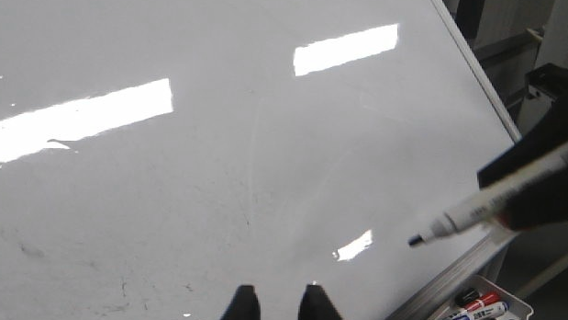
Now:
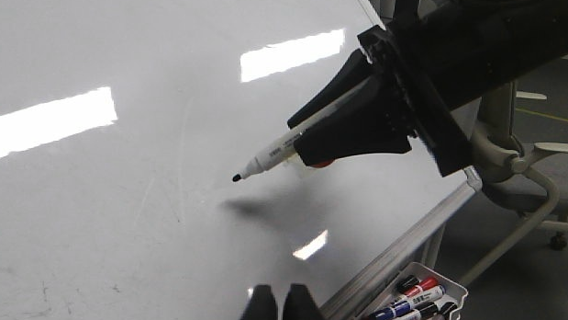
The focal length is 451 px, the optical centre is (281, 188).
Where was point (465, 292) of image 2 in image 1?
[530, 311]
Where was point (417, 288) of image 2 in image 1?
[478, 302]
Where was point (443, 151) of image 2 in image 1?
moved
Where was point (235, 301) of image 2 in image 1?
hidden
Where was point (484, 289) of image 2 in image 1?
[543, 305]
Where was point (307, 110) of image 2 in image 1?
moved
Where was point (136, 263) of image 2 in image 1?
[207, 263]
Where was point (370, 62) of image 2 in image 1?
moved
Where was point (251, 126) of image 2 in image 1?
[320, 130]
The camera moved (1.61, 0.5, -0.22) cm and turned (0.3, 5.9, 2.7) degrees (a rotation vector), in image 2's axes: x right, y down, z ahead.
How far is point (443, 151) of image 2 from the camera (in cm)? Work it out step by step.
Match in image 1: it moved, so can't triangulate
Depth by eye: about 25.4 cm
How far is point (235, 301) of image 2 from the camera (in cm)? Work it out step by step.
Match in image 1: hidden, so can't triangulate
Depth by eye: about 30.1 cm
